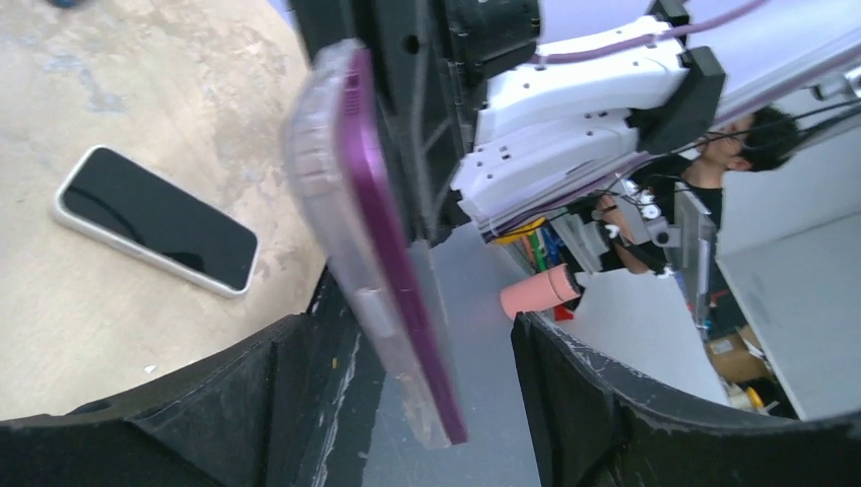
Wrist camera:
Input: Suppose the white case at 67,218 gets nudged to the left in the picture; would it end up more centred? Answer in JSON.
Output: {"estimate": "no"}
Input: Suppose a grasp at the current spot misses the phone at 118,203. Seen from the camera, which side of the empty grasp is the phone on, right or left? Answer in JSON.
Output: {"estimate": "left"}
